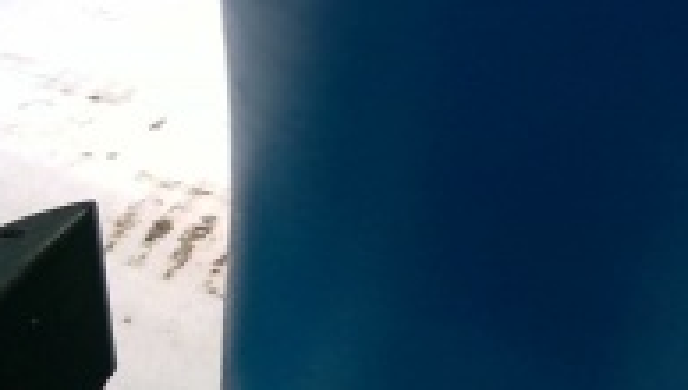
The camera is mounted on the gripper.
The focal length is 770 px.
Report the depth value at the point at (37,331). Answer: Approx. 8.1 cm.
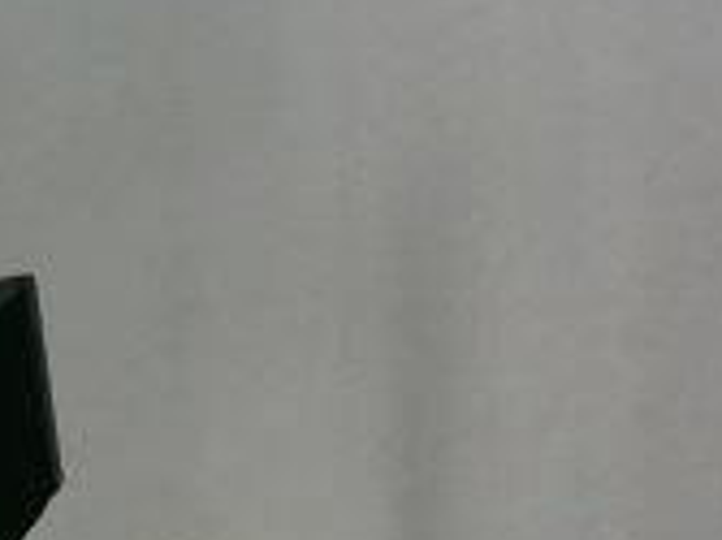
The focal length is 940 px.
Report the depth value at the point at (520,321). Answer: Approx. 21.2 cm.
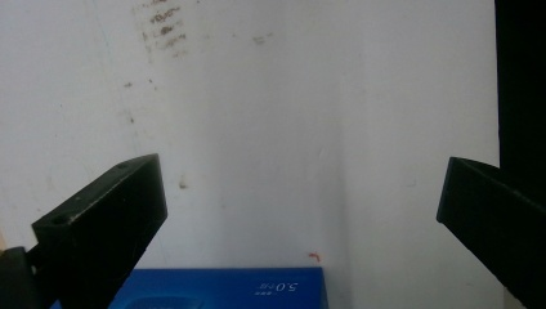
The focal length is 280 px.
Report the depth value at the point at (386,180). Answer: Approx. 22.3 cm.
